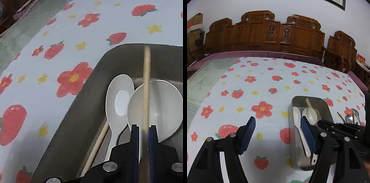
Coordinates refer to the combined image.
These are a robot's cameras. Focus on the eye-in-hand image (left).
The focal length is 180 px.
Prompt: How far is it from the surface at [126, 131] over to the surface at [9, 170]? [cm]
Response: About 18.5 centimeters, straight-line.

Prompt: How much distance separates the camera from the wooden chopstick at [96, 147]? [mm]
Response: Roughly 186 millimeters from the viewpoint.

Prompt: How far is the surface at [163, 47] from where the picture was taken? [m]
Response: Roughly 0.163 meters from the viewpoint.

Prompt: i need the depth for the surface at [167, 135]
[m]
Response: Its depth is about 0.151 meters.

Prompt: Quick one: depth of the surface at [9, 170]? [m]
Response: Approximately 0.233 meters.

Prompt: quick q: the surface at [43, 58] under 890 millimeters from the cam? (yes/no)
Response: Yes.

